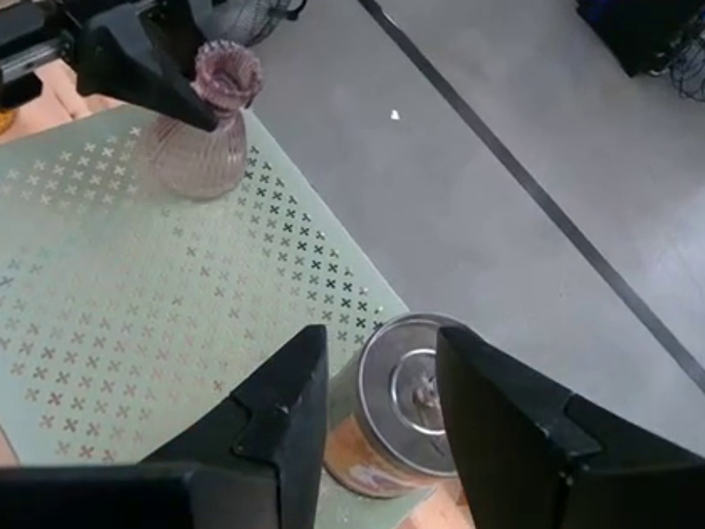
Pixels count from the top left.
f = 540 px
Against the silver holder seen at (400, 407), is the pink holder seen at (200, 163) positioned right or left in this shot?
Left
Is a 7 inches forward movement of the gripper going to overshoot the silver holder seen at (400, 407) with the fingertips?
Yes
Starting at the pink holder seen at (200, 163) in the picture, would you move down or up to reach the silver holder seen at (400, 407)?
Down
